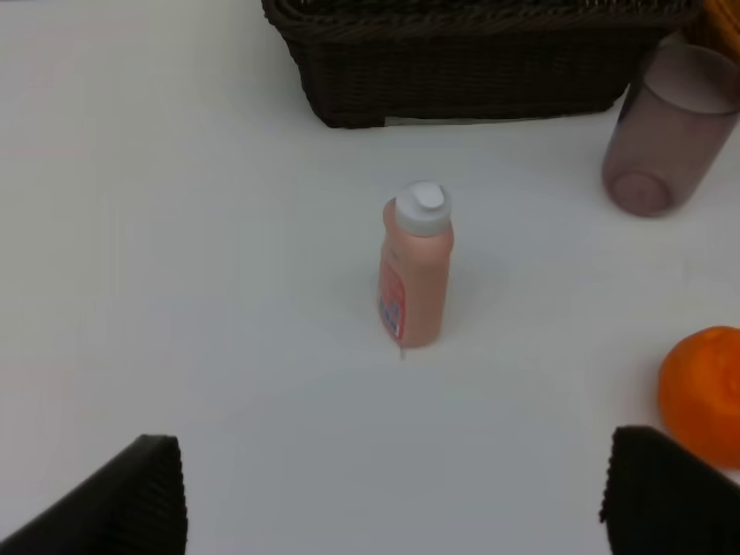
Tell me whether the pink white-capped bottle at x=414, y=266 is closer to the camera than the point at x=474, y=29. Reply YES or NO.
YES
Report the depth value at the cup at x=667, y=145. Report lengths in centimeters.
about 43 cm
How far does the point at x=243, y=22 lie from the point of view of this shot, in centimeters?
about 60 cm
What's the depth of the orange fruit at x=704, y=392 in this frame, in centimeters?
about 35 cm
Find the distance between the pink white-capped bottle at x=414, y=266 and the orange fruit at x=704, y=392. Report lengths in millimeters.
about 154 mm
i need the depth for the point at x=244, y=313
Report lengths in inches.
about 17 in
